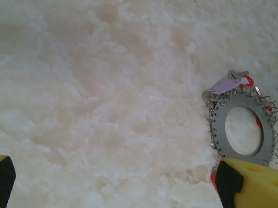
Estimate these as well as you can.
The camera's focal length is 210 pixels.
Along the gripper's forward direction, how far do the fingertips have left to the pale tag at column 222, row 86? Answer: Approx. 24.8 centimeters.
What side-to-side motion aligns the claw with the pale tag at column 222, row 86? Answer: Just about 18.4 centimeters to the right.
